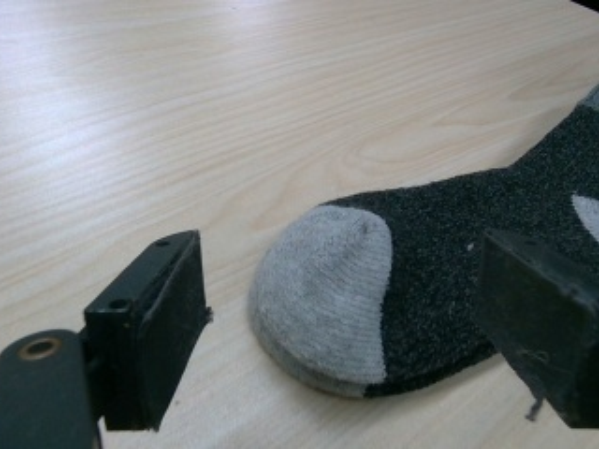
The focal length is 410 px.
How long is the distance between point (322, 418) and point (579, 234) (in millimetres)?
149

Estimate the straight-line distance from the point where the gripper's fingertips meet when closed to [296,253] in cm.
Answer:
4.7

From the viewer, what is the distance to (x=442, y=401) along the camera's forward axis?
15.4 centimetres

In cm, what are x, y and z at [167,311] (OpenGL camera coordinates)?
(-2.5, -1.7, -7.8)

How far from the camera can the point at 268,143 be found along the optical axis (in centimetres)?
24.3

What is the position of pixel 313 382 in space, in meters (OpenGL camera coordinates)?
(0.005, -0.059, -0.150)

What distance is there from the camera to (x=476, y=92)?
0.319m

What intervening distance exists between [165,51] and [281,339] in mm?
243

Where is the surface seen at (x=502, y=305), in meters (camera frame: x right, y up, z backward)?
(0.044, -0.017, -0.086)

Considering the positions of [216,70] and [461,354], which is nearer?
[461,354]

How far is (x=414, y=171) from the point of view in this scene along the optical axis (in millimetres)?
244

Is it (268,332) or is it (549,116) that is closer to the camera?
(268,332)

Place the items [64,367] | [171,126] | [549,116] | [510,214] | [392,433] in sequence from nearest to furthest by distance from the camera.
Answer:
[64,367], [392,433], [510,214], [171,126], [549,116]

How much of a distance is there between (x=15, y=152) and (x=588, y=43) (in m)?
0.508

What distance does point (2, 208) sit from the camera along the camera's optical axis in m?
0.191

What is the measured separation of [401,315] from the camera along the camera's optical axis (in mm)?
157

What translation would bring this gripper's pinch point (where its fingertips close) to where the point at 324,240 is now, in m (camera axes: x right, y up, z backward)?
(-0.003, 0.002, -0.041)

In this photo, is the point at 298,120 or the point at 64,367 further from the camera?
the point at 298,120

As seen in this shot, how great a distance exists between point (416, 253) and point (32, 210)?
6.98 inches

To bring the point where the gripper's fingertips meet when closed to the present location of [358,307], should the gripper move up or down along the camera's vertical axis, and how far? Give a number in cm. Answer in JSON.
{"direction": "down", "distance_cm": 2.3}

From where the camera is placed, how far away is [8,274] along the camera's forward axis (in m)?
0.169

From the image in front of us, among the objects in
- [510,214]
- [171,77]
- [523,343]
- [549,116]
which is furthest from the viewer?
[549,116]

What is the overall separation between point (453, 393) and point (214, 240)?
12.2cm

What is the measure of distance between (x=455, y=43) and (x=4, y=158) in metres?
0.359

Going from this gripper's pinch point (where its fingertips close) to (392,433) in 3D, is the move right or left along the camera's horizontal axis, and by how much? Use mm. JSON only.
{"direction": "right", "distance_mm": 21}

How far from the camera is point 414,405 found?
0.498 ft

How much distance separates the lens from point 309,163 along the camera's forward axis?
0.235 m
